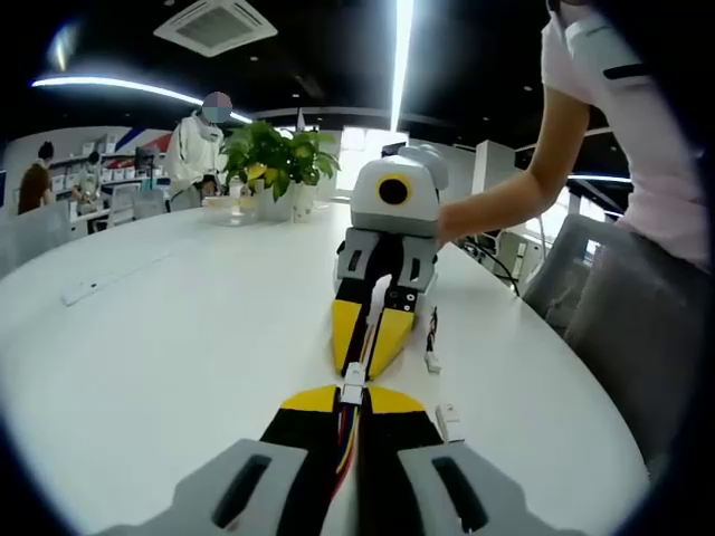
Euclidean the spot at pixel (456, 126)–the spot at pixel (368, 143) (m)	2.03
the spot at pixel (356, 160) camera depth (m)	4.87
camera range to the spot at pixel (486, 183) (m)	3.95
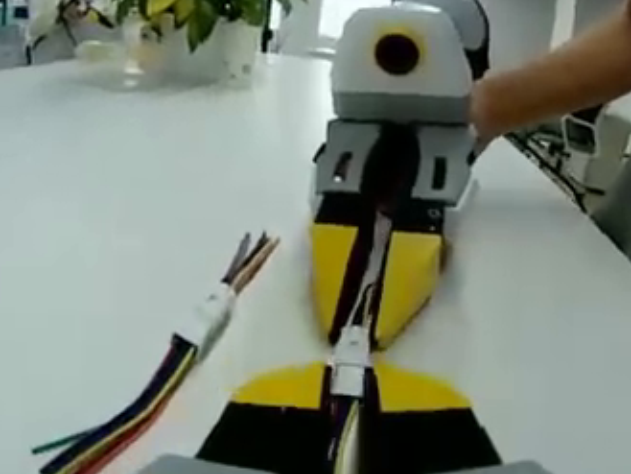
Euclidean the spot at pixel (208, 165)–the spot at pixel (374, 354) (m)	0.22
the spot at pixel (374, 354) camera depth (m)	0.15
camera range to the spot at pixel (445, 308) (m)	0.18
